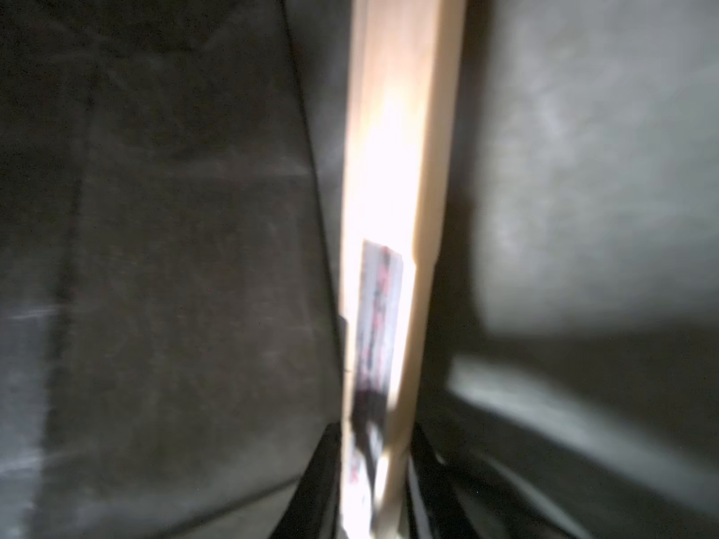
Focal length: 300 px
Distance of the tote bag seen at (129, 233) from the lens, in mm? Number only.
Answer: 115
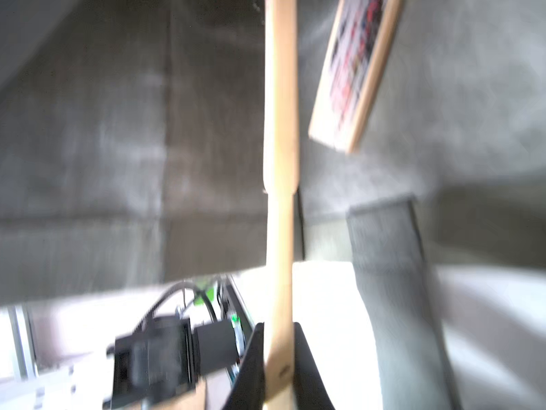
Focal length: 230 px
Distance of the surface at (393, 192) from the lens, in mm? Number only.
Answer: 113
